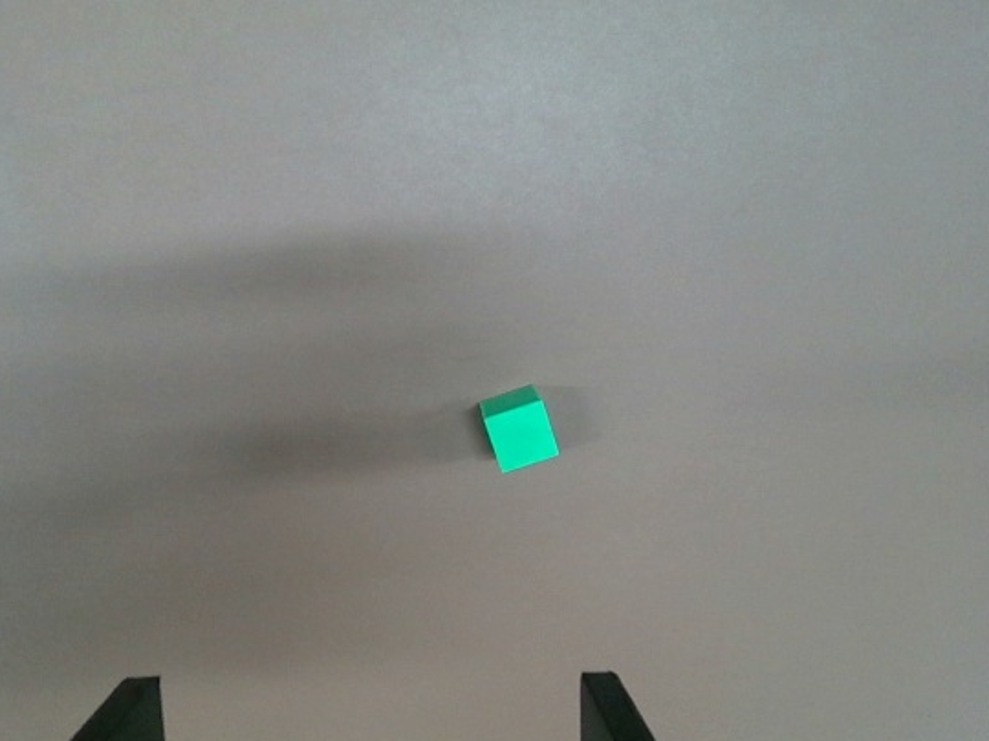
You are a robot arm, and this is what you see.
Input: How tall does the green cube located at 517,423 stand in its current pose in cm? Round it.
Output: 4
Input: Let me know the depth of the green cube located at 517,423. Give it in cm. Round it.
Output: 41
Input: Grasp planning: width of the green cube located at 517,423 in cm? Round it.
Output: 3
